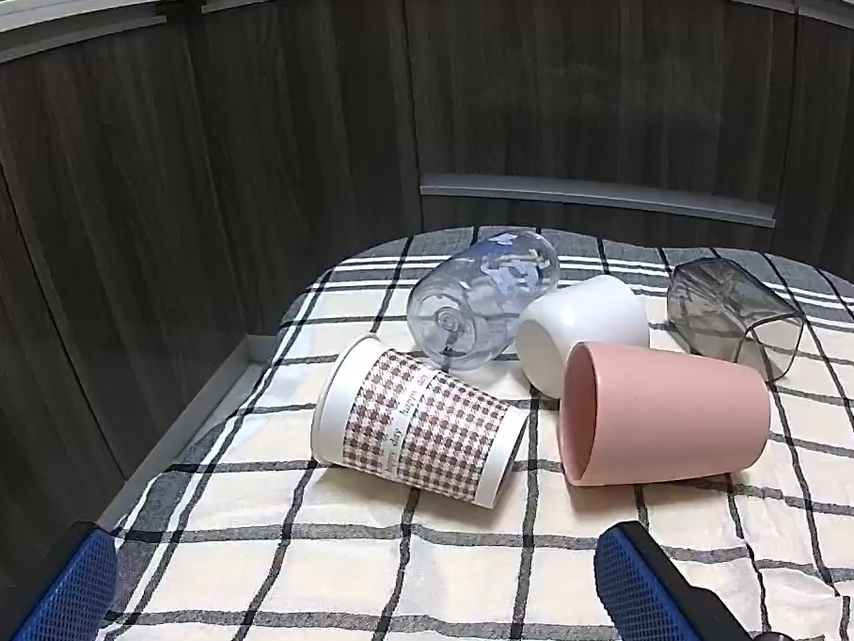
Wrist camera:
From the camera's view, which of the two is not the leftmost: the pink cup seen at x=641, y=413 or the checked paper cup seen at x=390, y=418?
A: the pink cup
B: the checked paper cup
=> A
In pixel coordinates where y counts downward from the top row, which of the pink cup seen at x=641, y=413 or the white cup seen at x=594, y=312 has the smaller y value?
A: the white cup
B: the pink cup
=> A
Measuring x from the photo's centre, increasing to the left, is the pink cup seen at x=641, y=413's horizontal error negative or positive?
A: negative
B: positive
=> A
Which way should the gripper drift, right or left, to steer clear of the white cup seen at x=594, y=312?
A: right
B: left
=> B
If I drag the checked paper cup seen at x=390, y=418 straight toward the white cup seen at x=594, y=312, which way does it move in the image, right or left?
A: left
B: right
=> B
